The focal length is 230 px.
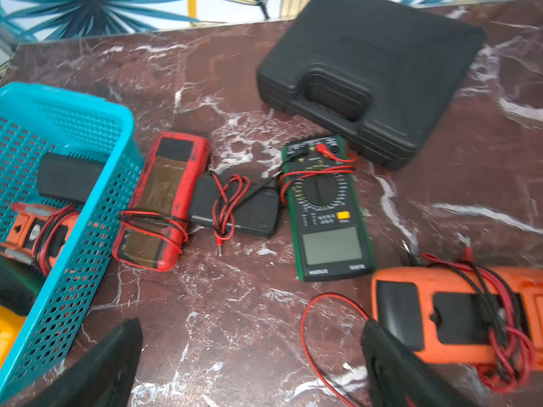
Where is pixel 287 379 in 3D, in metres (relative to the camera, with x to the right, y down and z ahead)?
(0.017, 0.187, 0.267)

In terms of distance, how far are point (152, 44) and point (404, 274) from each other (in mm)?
565

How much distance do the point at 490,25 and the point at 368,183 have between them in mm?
310

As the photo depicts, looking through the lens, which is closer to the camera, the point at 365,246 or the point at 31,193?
the point at 365,246

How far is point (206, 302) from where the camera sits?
29.7 cm

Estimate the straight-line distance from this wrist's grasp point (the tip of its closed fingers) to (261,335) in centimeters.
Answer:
21.2

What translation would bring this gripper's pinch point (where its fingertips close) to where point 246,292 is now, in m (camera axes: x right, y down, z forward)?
(-0.024, 0.058, 0.202)

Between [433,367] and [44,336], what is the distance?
16.70 inches

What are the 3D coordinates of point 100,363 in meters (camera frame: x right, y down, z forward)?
(-0.053, 0.046, 0.066)

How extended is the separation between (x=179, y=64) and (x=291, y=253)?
0.390 metres

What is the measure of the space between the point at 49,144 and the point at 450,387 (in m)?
0.551

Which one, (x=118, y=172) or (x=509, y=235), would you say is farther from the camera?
(x=509, y=235)

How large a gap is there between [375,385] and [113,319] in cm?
34.1

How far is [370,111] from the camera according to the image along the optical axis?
284 mm

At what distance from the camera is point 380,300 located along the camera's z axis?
0.239 m

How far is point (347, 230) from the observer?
0.922 feet

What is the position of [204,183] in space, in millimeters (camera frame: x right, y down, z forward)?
(-91, -25, 301)

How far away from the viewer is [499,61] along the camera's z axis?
0.363m

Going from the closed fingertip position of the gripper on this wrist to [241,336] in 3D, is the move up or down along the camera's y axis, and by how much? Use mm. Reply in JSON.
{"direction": "down", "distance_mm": 104}

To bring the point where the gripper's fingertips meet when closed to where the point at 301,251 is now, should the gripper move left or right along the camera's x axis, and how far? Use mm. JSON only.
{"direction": "right", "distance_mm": 44}

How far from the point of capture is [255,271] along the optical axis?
0.304 metres

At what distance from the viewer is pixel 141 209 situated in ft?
0.967

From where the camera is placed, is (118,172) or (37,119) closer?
(118,172)

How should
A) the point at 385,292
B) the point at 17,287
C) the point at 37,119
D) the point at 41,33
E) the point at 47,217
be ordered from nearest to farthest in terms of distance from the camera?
the point at 385,292 → the point at 17,287 → the point at 47,217 → the point at 37,119 → the point at 41,33

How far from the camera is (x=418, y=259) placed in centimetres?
29.5

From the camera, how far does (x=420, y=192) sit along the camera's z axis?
1.041 feet

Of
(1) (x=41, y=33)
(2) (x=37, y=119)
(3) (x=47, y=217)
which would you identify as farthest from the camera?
(1) (x=41, y=33)
